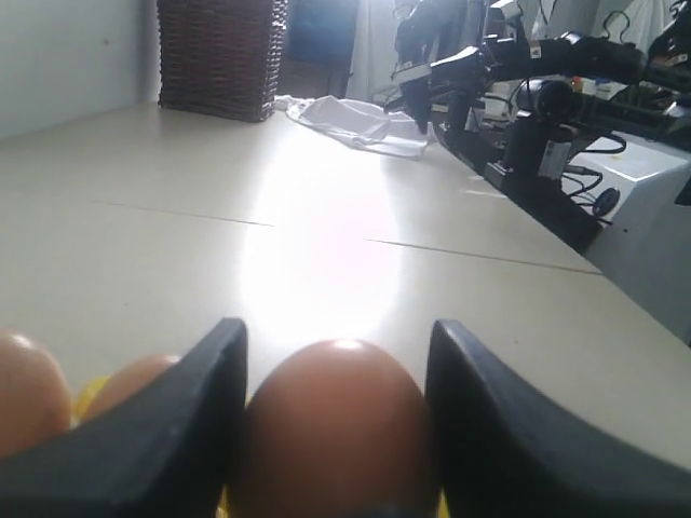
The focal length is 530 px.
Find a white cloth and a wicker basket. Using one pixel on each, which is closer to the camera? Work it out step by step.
White cloth: pixel (352, 120), depth ≈ 123.0 cm
Wicker basket: pixel (221, 54), depth ≈ 110.8 cm
Compare the depths: 110.8 < 123.0
Closer to the camera: wicker basket
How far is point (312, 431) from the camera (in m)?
0.097
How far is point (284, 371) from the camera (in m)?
0.112
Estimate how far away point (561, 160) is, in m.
0.889
